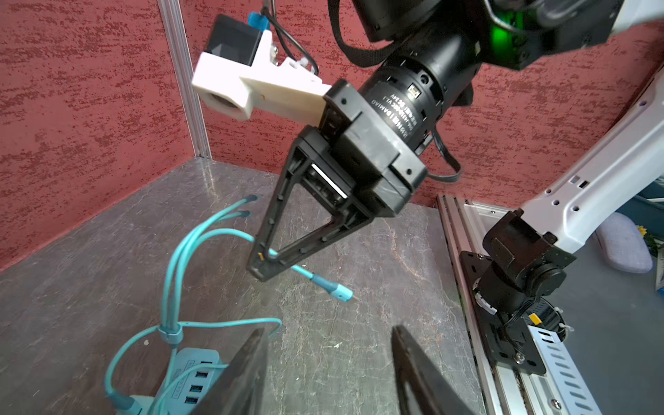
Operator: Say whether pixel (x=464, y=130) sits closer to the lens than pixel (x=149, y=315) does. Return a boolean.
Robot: False
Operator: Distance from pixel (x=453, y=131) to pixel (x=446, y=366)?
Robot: 47.1 cm
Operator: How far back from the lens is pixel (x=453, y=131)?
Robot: 56.5 cm
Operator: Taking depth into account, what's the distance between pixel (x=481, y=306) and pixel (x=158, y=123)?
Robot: 79.3 cm
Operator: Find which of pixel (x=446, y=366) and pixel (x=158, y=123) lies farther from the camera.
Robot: Pixel (x=158, y=123)
